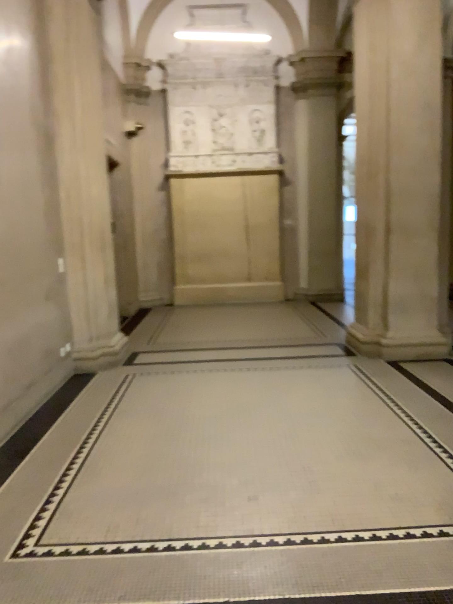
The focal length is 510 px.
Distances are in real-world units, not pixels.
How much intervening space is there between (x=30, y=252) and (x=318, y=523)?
321 cm

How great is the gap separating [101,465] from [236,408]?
1280 mm

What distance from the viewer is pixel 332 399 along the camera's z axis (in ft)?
14.0

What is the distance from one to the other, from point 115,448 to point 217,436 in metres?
0.70

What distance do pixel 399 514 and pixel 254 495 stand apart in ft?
2.43

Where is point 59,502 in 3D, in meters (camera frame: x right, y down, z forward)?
(-0.92, 1.11, 2.78)

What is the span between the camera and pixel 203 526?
2496 mm

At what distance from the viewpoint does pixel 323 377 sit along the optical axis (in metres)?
4.89

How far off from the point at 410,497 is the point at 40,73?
4.78 meters

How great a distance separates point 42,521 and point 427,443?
2368 mm

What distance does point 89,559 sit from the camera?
2.29m

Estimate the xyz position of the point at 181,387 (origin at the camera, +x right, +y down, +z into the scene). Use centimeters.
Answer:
(-43, 81, 473)

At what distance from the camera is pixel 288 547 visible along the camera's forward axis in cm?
231

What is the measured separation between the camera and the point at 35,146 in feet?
15.3

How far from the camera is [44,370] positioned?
4.63 metres

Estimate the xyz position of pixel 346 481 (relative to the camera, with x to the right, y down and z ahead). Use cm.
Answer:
(67, 102, 287)

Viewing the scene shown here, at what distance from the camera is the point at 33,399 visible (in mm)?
4242

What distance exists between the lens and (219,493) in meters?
2.80
